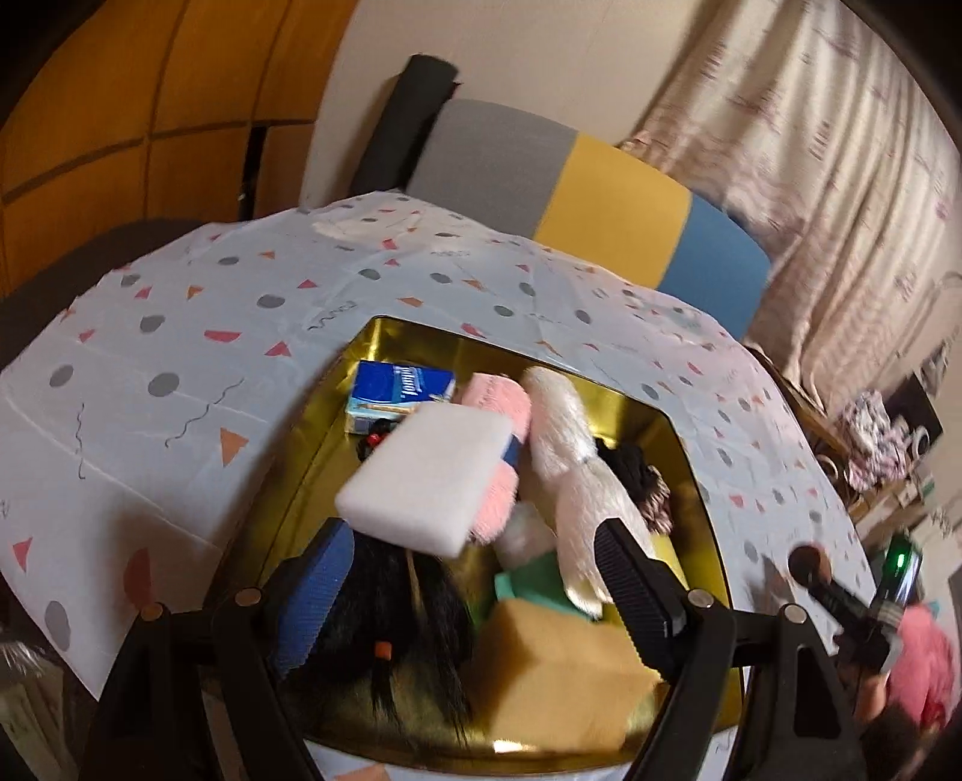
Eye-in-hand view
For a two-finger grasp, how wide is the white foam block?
5.6 centimeters
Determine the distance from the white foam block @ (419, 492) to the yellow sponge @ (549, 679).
9.5 centimeters
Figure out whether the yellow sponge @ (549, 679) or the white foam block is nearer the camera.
The yellow sponge
